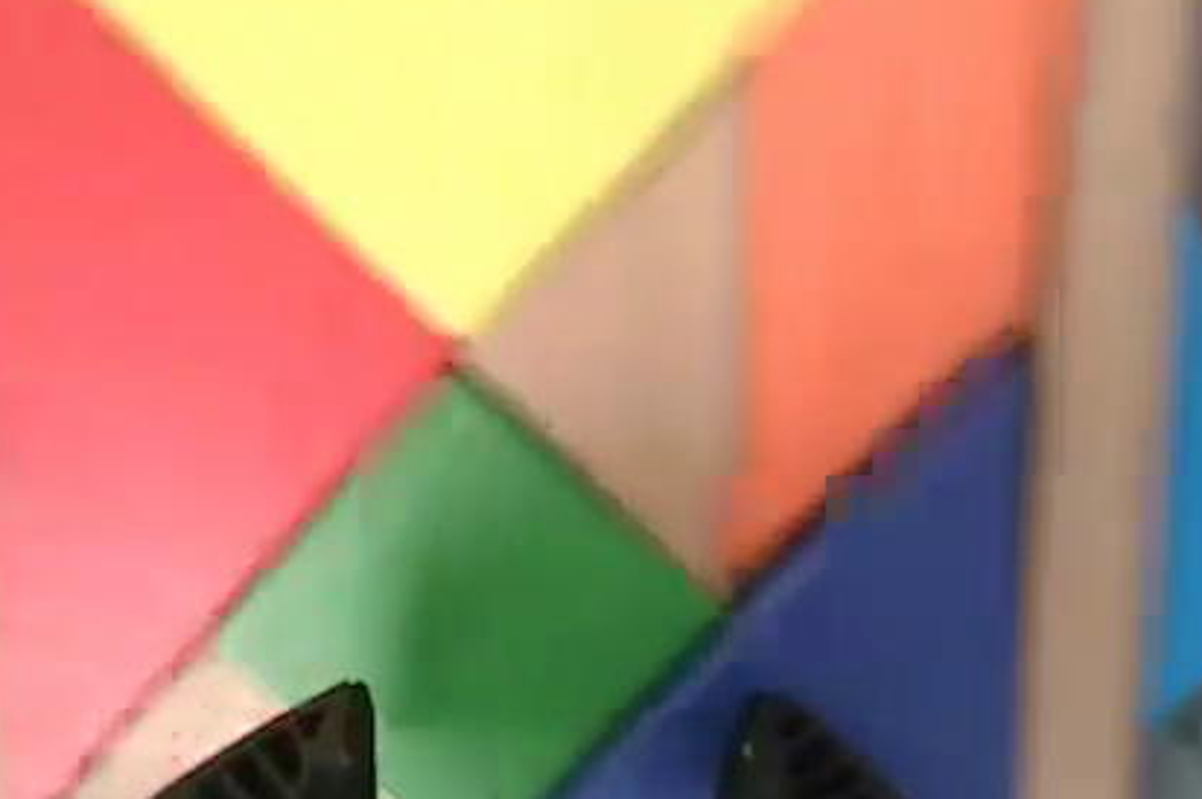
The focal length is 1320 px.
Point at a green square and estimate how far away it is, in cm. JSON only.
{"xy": [500, 607], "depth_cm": 13.8}
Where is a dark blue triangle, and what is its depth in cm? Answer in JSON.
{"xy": [882, 622], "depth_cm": 13.2}
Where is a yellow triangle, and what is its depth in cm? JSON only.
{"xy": [447, 24], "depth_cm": 12.7}
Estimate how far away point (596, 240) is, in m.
0.129
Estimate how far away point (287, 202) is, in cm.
13.2
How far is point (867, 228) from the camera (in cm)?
12.4
